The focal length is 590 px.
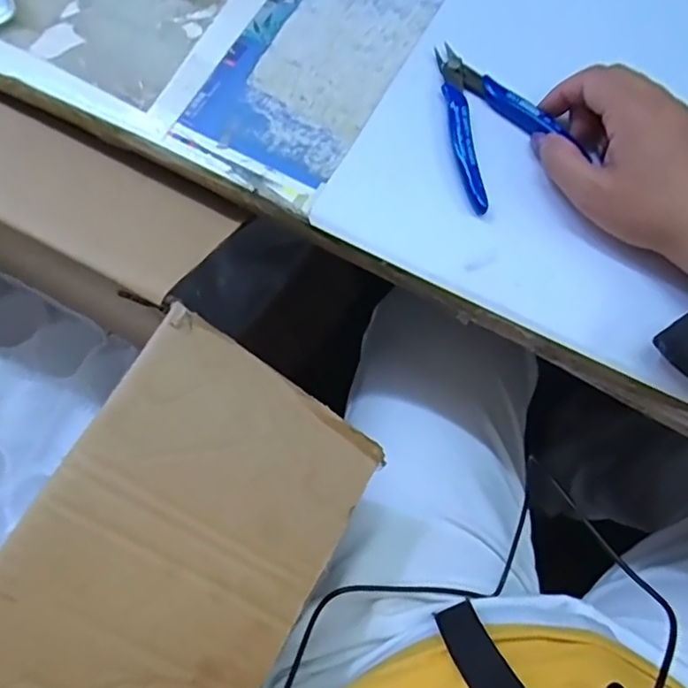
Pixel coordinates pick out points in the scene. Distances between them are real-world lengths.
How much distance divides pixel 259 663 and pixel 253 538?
2.70 inches

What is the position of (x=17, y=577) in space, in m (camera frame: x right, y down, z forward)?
(-0.157, 0.112, 0.284)

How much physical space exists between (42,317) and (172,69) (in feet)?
0.921

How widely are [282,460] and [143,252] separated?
0.150 m

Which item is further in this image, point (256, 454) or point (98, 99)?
point (98, 99)

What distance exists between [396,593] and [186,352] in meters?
0.218

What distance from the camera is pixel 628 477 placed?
74.4 cm

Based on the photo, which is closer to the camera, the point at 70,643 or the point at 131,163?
the point at 70,643

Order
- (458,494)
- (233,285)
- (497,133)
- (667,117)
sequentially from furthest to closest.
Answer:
(233,285) > (458,494) > (497,133) > (667,117)

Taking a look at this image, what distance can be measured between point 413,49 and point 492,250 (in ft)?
0.516

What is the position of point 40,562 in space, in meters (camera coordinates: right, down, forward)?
(-0.149, 0.107, 0.289)

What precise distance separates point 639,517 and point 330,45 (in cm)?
68.8

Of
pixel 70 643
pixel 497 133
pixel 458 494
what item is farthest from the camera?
pixel 458 494

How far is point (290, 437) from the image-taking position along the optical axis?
13.86 inches

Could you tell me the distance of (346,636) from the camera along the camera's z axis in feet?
1.331

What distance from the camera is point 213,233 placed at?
37.7cm

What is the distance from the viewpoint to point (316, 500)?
1.160 feet

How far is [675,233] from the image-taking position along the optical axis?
1.033ft

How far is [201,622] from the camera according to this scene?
0.319m

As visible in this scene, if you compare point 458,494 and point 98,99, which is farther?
point 458,494

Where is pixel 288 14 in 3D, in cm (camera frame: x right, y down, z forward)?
(-3.8, -22.7, 40.7)

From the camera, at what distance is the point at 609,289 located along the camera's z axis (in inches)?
13.32

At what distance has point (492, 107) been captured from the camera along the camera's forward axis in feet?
1.243
